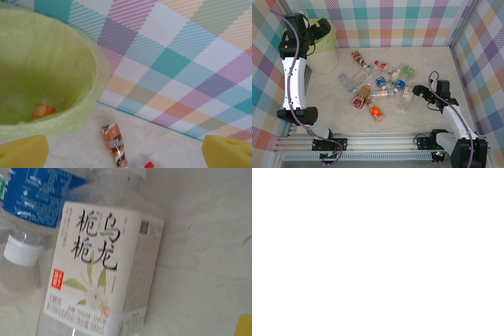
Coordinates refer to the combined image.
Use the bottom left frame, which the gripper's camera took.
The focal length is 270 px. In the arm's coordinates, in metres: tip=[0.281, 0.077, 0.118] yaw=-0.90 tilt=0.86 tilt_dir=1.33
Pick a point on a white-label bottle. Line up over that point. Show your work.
White-label bottle: at (108, 262)
Where the gripper would land: (193, 303)
Offset right in the picture ≈ -0.035 m
Offset up in the picture ≈ 0.028 m
Picture right, in the arm's axes = (cos(yaw), sin(yaw)) = (cos(-0.90), sin(-0.90)) = (0.622, -0.783)
Picture up, in the arm's axes = (-sin(yaw), cos(yaw)) = (0.783, 0.622)
Move = offset right · picture right + offset up · picture up = -0.035 · (0.622, -0.783) + 0.028 · (0.783, 0.622) = (0.000, 0.045) m
Target = tip + move = (0.281, 0.077) + (0.000, 0.045) = (0.281, 0.122) m
Length of the move = √(0.000² + 0.045²) = 0.045 m
Lined up to begin with (within 0.02 m)? 0.045 ≥ 0.02, so no
